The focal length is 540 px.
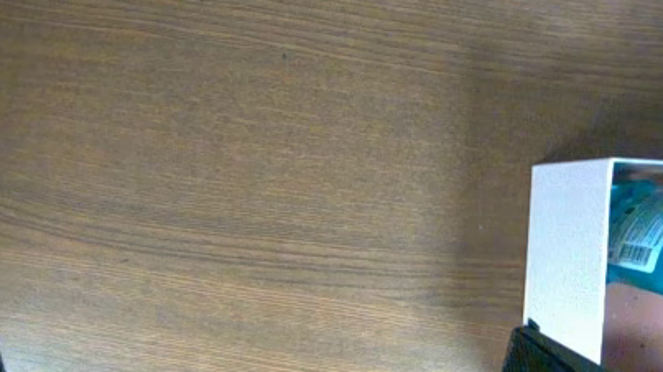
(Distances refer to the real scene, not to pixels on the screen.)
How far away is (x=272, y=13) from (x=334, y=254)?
18.5 cm

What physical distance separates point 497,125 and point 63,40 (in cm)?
33.3

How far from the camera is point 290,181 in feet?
1.300

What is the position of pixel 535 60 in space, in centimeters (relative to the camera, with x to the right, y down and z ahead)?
(14.9, -9.3, 41.5)

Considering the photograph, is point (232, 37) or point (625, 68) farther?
point (625, 68)

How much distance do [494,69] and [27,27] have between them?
355 millimetres

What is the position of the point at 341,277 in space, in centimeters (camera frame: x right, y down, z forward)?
(0.6, 6.7, 39.9)

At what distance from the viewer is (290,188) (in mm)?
396

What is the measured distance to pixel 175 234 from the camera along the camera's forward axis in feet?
1.273

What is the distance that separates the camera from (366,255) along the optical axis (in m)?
0.401

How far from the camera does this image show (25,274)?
377 mm

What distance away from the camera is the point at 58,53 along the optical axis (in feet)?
1.251

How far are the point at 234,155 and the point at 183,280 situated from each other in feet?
0.329

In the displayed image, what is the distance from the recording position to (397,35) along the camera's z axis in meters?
0.405

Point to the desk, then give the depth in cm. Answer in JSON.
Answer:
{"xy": [142, 120], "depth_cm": 38.7}

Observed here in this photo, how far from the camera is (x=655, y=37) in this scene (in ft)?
1.388
